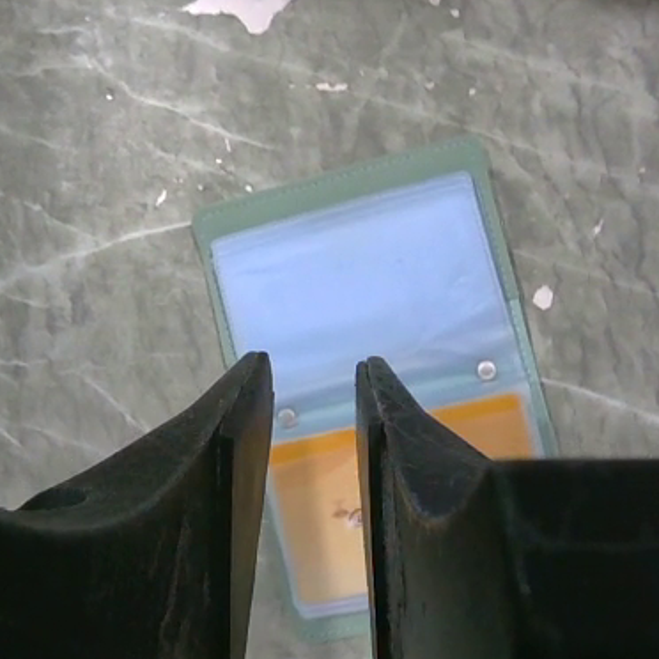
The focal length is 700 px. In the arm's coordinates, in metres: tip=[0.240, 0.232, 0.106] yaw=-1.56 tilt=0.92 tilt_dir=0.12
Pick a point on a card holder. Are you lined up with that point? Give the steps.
Card holder: pixel (379, 257)
Spot straight below the gripper: (364, 341)
Gap right in the image ~ 0.005 m
Gap up in the image ~ 0.029 m
Image right, in the arm's axes = (cos(yaw), sin(yaw)) = (cos(-1.56), sin(-1.56)) = (0.011, -1.000)
Image up, in the arm's axes = (-sin(yaw), cos(yaw)) = (1.000, 0.011)
Move = gap right * image right + gap up * image up = 0.005 * (0.011, -1.000) + 0.029 * (1.000, 0.011) = (0.029, -0.005) m
New position = tip + move = (0.240, 0.232) + (0.029, -0.005) = (0.269, 0.227) m
Length of the move = sqrt(0.029**2 + (-0.005)**2) = 0.029 m
Lined up (within 0.02 m)? 0.029 >= 0.02, so no
